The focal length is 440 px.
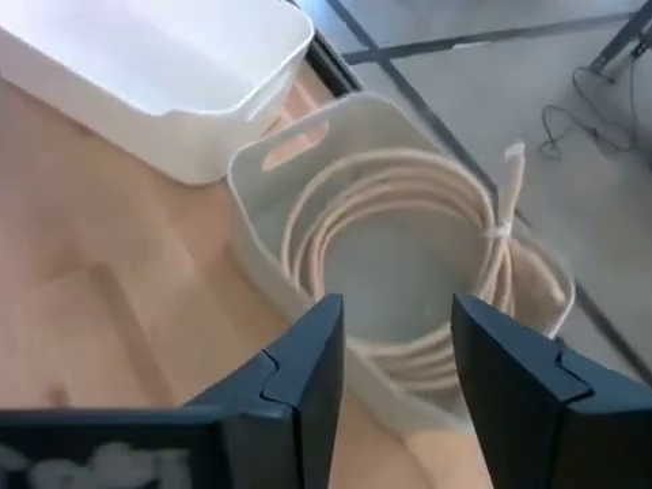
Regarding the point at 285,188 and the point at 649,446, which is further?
the point at 285,188

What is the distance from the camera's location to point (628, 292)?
1.682 meters

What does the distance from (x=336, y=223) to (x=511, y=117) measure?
1956 mm

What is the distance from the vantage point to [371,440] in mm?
268

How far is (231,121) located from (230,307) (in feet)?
0.378

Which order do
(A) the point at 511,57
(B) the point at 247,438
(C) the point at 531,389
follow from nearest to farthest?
(B) the point at 247,438
(C) the point at 531,389
(A) the point at 511,57

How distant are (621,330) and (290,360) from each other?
190.0 centimetres

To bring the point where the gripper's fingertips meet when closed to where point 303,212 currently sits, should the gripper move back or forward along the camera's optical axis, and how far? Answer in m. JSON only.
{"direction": "forward", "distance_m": 0.189}

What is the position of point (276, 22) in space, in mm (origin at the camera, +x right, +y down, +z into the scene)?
(-37, -170, 342)

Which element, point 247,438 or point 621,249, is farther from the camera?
point 621,249

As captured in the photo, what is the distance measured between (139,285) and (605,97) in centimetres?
275.5

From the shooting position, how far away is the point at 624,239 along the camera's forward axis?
1823 mm

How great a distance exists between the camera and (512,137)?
6.210ft

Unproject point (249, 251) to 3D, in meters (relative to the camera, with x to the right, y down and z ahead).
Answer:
(-0.044, 0.004, 0.267)

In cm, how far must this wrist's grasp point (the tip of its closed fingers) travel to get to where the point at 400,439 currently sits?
19.6

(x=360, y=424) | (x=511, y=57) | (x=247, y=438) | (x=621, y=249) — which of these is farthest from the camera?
(x=511, y=57)

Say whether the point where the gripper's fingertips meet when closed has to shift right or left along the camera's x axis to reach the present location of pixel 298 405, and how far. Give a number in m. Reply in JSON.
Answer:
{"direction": "left", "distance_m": 0.024}

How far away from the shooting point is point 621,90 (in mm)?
2379

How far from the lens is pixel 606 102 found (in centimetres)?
228.5

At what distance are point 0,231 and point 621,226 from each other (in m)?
2.185

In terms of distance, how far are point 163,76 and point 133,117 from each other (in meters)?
0.093

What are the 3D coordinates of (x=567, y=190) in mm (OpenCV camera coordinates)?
(1062, -237, 1856)

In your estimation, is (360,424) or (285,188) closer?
(360,424)

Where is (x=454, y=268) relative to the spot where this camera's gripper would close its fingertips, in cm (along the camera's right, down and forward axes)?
(7.8, 0.0, 22.5)

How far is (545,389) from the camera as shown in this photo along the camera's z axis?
0.213 ft

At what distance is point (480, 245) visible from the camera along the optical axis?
0.952 feet

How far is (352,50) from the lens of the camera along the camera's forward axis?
6.040 feet
